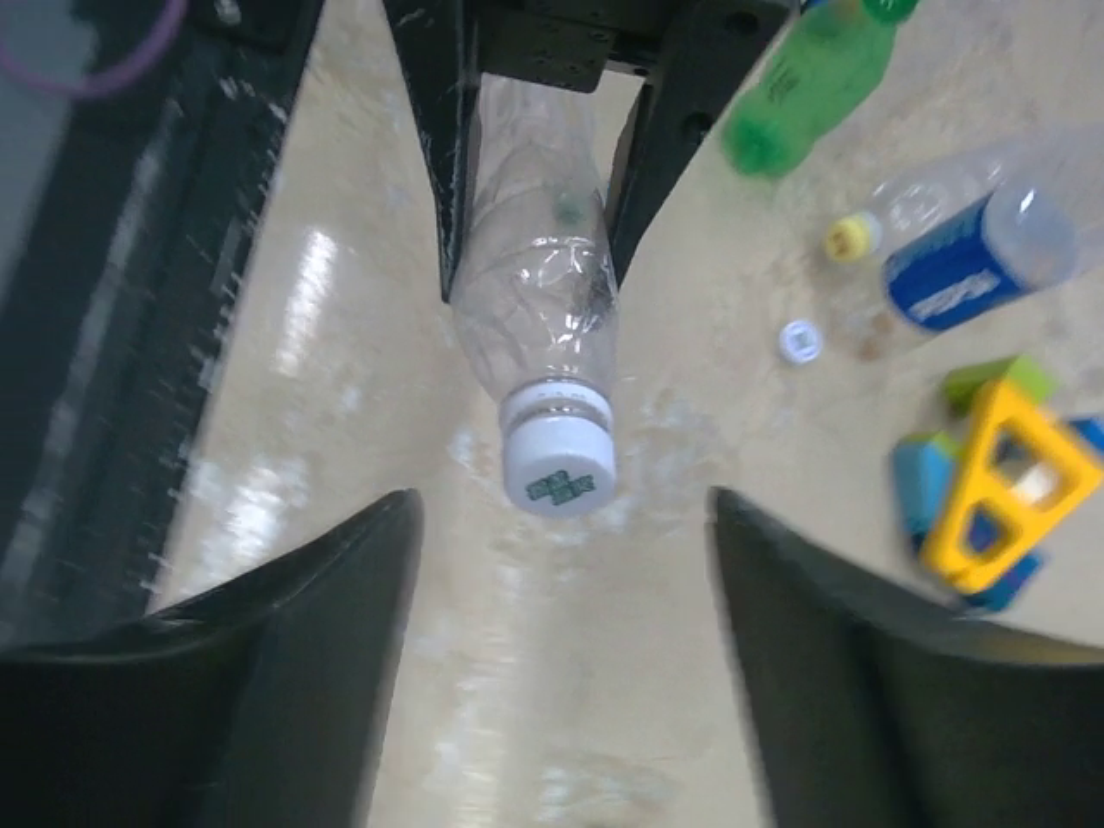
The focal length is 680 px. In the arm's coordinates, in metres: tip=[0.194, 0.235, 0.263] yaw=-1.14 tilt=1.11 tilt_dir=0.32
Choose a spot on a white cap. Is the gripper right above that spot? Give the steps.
White cap: pixel (558, 456)
Going straight down, the gripper lands at: (534, 518)
Gap right in the picture: about 0.003 m
Gap up in the picture: about 0.014 m
Picture right, in the arm's axes = (cos(yaw), sin(yaw)) = (cos(-1.14), sin(-1.14)) = (0.418, -0.909)
Picture up, in the arm's axes = (-sin(yaw), cos(yaw)) = (0.909, 0.418)
Move = gap right * picture right + gap up * picture up = 0.003 * (0.418, -0.909) + 0.014 * (0.909, 0.418) = (0.014, 0.003) m
Target = tip + move = (0.194, 0.235) + (0.014, 0.003) = (0.208, 0.238) m
Distance to move = sqrt(0.014^2 + 0.003^2) = 0.014 m
Lined up (within 0.02 m)? 0.014 < 0.02, so yes
